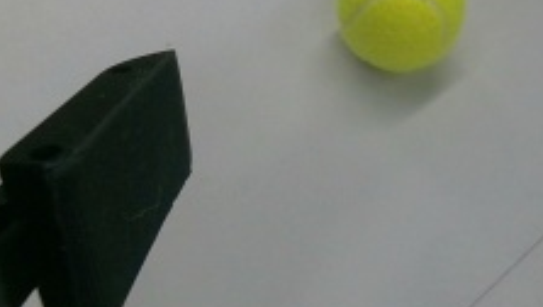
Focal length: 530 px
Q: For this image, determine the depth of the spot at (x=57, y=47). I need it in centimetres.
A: Its depth is about 29.2 centimetres.
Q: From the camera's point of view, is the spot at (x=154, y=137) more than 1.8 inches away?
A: yes
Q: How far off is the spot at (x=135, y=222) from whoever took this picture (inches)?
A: Approximately 3.4 inches.
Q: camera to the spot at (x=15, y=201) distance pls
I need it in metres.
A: It's about 0.074 metres away.
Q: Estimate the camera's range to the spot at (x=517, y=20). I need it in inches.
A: The camera is 12.0 inches from the spot at (x=517, y=20).
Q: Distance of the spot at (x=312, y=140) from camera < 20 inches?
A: yes
